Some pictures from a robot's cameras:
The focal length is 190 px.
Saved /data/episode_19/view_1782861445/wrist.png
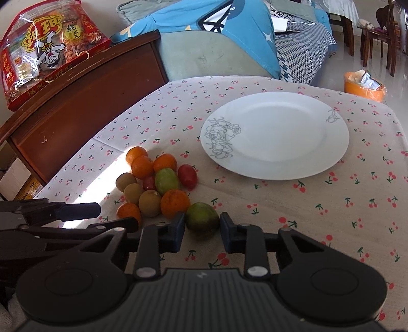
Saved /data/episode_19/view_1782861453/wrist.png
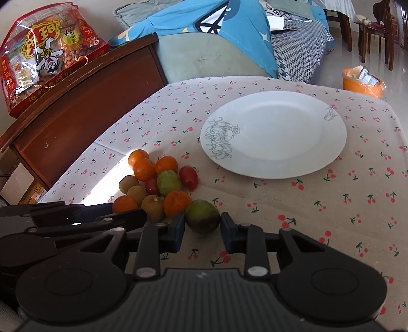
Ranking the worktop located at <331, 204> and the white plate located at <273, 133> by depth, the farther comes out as the white plate.
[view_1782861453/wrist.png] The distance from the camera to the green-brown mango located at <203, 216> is 6 inches.
